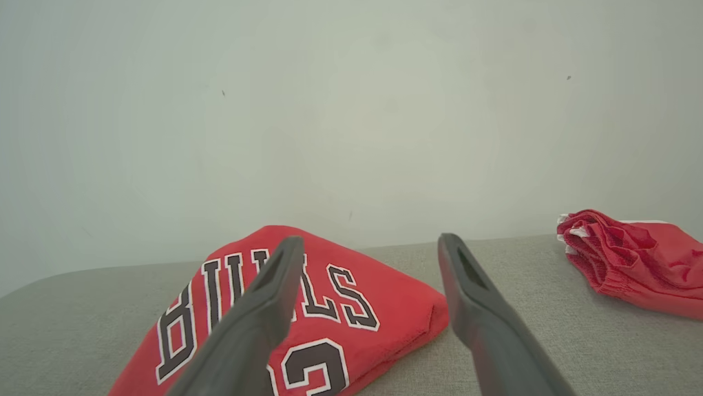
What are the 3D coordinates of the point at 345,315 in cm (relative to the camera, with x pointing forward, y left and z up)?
(25.0, 0.5, -8.8)

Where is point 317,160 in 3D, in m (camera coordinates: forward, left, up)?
(0.602, 0.058, 0.066)

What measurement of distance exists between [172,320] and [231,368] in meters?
0.194

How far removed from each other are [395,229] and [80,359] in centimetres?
45.8

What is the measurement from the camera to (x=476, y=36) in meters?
0.502

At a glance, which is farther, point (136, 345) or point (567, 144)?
point (567, 144)

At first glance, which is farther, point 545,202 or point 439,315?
point 545,202

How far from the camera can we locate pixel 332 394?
0.721 ft

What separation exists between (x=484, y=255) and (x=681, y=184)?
418 millimetres

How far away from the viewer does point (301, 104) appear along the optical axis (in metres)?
0.576

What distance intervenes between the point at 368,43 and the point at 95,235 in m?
0.676

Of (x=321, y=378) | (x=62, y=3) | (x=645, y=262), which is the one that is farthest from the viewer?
(x=62, y=3)

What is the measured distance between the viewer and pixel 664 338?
237 millimetres

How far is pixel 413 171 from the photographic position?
1.904ft

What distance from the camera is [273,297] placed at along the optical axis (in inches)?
3.32

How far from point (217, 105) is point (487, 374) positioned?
62.3 centimetres

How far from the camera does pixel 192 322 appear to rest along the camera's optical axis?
0.752 ft

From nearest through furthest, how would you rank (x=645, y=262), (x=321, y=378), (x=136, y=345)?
1. (x=321, y=378)
2. (x=645, y=262)
3. (x=136, y=345)

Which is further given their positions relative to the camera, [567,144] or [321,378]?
[567,144]

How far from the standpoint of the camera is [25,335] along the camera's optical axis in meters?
0.390

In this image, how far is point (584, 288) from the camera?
1.018 feet

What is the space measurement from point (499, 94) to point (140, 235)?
731 mm

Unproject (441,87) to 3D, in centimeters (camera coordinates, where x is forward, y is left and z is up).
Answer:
(53.2, -14.4, 17.7)
